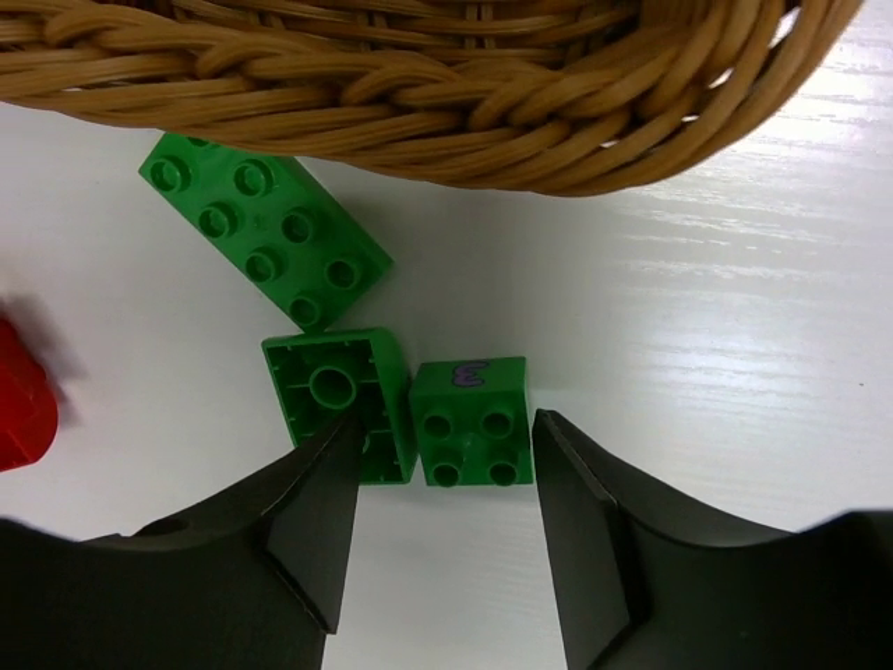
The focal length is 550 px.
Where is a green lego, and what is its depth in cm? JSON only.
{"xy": [258, 208], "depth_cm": 13.8}
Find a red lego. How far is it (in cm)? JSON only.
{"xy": [29, 411], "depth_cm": 16.8}
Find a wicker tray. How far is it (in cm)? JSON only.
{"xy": [547, 97], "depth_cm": 7.3}
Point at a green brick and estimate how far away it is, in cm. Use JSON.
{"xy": [332, 370], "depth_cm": 14.4}
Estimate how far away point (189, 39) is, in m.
0.077
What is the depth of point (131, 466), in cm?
19.6
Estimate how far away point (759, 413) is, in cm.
15.4
